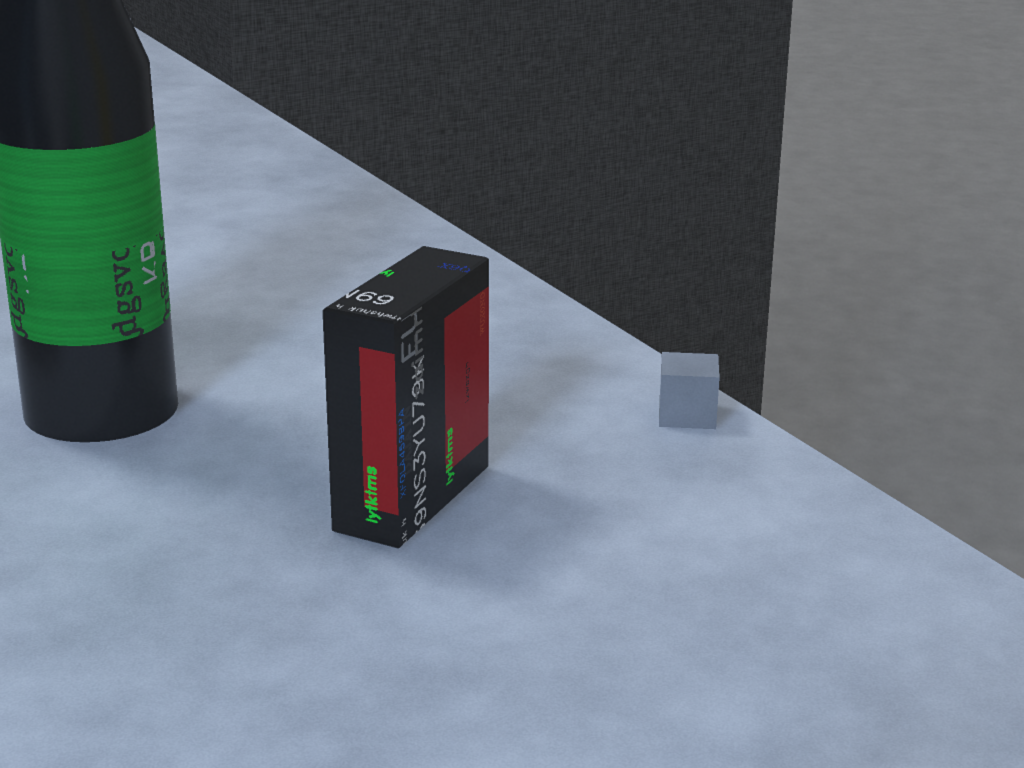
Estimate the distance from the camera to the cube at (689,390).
Judging by eye, the cube at (689,390) is 645 mm from the camera.

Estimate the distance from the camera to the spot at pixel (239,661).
Judging by eye, the spot at pixel (239,661) is 504 mm from the camera.

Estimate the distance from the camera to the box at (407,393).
Judging by eye, the box at (407,393) is 548 mm from the camera.

